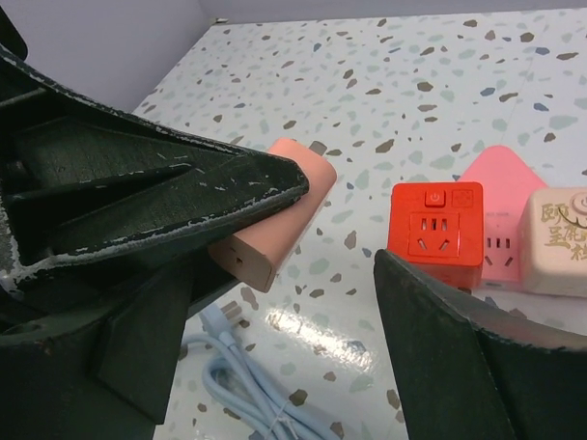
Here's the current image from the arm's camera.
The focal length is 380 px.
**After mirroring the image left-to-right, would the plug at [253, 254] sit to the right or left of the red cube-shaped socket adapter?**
right

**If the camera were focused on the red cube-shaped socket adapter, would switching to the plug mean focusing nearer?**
yes

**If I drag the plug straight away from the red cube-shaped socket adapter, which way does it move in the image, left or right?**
left

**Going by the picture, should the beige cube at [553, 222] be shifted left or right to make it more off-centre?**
right

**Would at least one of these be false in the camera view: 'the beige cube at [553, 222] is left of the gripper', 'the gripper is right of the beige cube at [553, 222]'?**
yes

